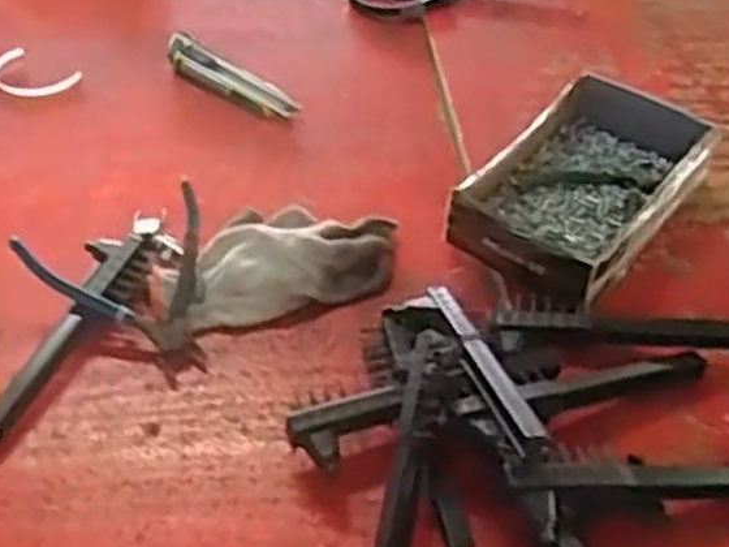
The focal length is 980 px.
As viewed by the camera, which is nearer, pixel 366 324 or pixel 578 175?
pixel 366 324

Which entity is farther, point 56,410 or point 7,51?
point 7,51

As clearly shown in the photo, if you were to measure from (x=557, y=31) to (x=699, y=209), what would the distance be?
0.267 metres

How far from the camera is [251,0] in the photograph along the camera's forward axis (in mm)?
994

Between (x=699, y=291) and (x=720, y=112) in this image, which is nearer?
(x=699, y=291)

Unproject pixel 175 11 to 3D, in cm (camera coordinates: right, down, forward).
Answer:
(-19.1, -26.5, 97.5)

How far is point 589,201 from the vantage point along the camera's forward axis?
2.458ft

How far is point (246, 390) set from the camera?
0.648 m

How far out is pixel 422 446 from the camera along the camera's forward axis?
565 millimetres

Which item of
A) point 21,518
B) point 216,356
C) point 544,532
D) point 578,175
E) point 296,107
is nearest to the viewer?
point 544,532

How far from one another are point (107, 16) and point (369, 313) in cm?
47.2

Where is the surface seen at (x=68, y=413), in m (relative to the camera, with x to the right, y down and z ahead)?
(-0.192, 0.091, 0.631)

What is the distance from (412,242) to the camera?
29.26 inches

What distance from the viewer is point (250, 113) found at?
86.7 cm

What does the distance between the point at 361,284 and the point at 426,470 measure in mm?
169

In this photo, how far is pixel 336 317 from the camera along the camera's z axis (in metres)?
0.693

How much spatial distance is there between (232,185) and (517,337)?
280mm

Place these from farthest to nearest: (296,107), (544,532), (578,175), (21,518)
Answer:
(296,107), (578,175), (21,518), (544,532)

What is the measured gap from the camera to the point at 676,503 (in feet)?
1.867

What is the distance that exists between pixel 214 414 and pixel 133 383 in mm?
62

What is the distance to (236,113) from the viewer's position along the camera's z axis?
868 mm

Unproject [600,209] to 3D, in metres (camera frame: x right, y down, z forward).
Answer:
(0.179, -0.049, 0.745)

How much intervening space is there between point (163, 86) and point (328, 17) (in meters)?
0.195
